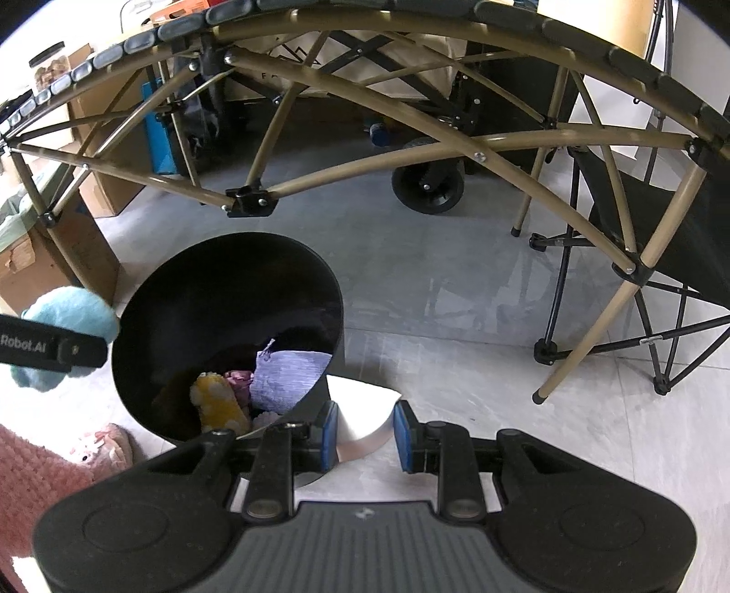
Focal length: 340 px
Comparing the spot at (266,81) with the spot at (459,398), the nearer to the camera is the spot at (459,398).
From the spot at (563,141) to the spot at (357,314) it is 46.0 cm.
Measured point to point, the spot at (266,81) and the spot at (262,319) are 60.0 cm apart.
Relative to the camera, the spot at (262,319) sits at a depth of 44.3 cm.
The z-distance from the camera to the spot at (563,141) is 19.6 cm.
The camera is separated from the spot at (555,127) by 47.3 cm.
